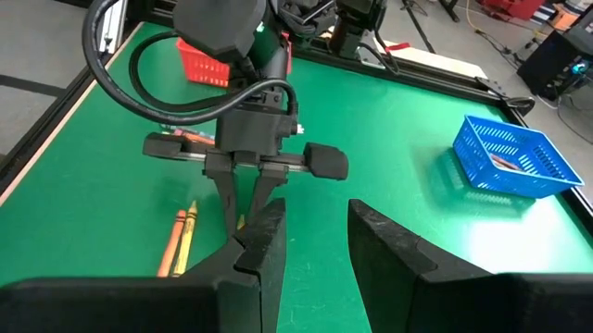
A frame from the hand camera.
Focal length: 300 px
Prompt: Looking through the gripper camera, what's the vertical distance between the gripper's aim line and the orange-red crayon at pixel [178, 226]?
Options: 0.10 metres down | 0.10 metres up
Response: 0.10 metres down

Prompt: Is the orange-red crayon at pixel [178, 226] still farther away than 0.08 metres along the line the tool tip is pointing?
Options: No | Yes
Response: Yes

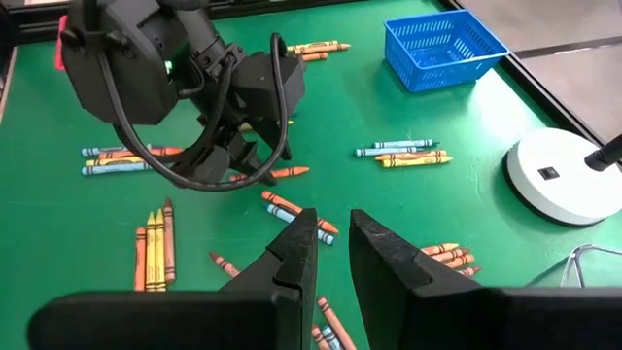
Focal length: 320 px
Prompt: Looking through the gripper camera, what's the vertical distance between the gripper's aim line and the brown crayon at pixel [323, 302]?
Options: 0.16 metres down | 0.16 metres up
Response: 0.16 metres down

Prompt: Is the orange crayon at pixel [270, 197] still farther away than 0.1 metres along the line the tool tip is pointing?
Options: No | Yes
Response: Yes

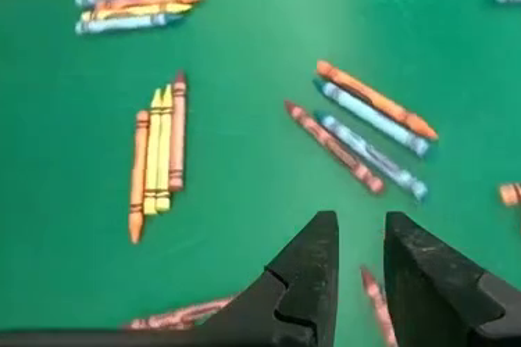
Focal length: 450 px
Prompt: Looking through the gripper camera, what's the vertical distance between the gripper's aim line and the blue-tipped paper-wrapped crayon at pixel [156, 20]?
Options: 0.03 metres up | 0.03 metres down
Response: 0.03 metres up

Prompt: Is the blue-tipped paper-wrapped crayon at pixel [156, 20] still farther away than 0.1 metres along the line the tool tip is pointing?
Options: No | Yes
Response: Yes

